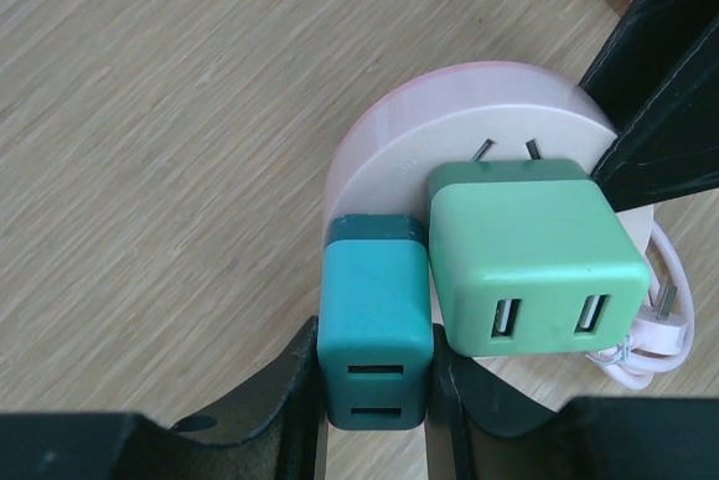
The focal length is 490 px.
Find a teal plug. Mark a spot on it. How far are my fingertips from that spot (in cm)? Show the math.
Where the fingertips would meet: pixel (376, 335), depth ~ 14.9 cm
Teal plug: pixel (374, 323), depth ~ 10.8 cm
Forward = object depth - fingertip depth = 10.8 - 14.9 = -4.1 cm
Right of the fingertips ~ 0.0 cm
Down from the fingertips ~ -0.8 cm
Total distance = sqrt(forward**2 + right**2 + down**2) = sqrt((-4.1)**2 + 0.0**2 + (-0.8)**2) = 4.2 cm
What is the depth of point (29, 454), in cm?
3.3
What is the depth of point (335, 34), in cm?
29.2
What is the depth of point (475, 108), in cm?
11.7
